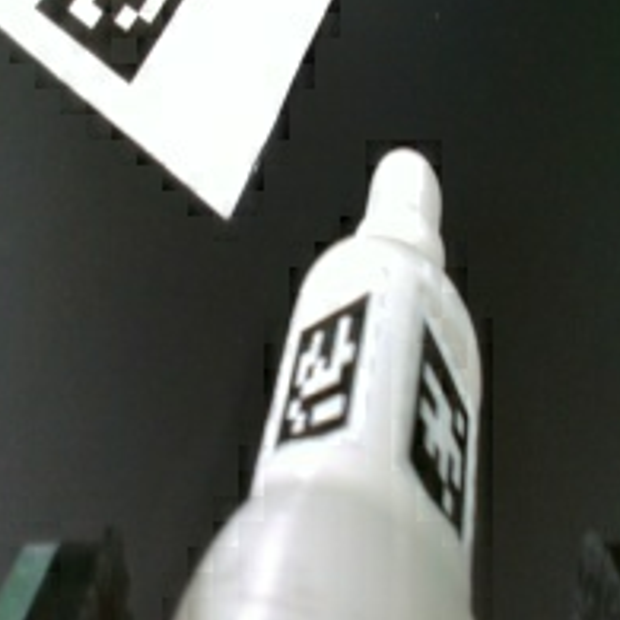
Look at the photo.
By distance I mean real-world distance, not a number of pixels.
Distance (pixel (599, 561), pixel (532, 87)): 13.0 cm
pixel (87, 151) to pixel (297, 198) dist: 7.1 cm
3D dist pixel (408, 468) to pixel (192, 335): 8.3 cm
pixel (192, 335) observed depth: 14.9 cm
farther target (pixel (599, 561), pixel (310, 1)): pixel (310, 1)
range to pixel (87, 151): 17.1 cm
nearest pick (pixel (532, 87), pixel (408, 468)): pixel (408, 468)
